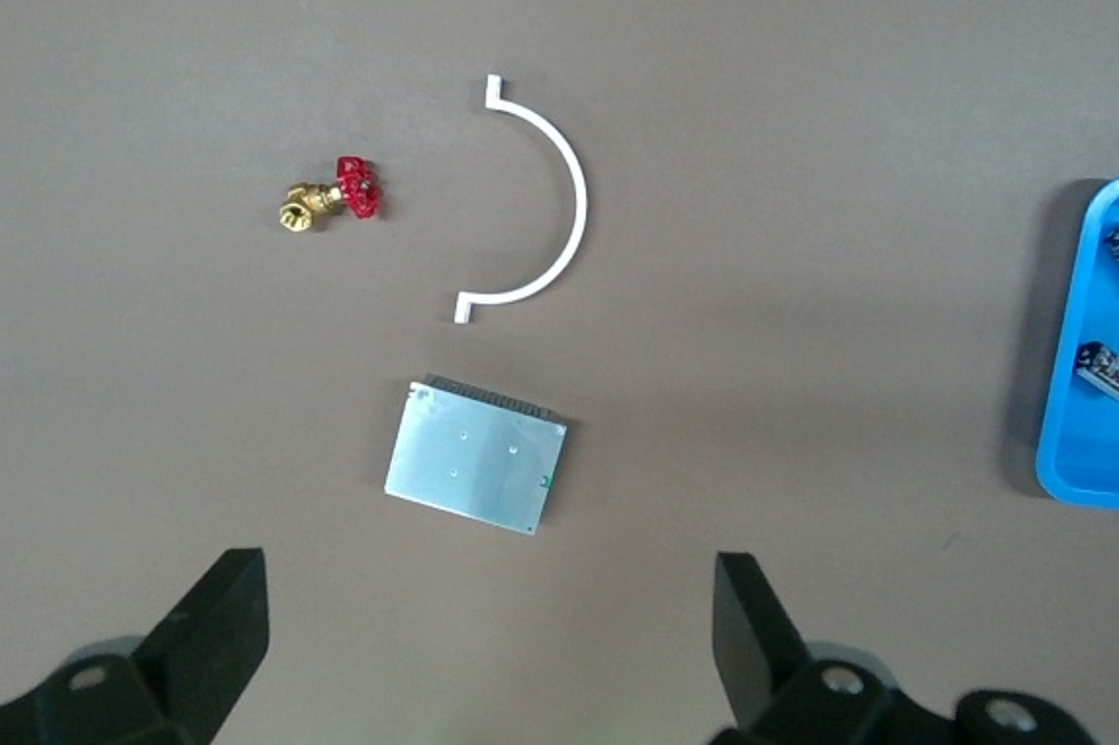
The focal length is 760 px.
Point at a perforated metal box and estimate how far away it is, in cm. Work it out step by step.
Location: (477, 453)
Edge pixels: (401, 431), (553, 476)
Span in the image = sqrt((553 - 401)^2 + (476 - 431)^2) = 159 px
True span: about 12.9 cm
Distance = focal length * true span / span in the image = 760 * 12.9 / 159 = 61.7 cm
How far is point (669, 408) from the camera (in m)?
0.643
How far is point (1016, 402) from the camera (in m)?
0.628
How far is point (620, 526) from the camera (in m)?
0.661
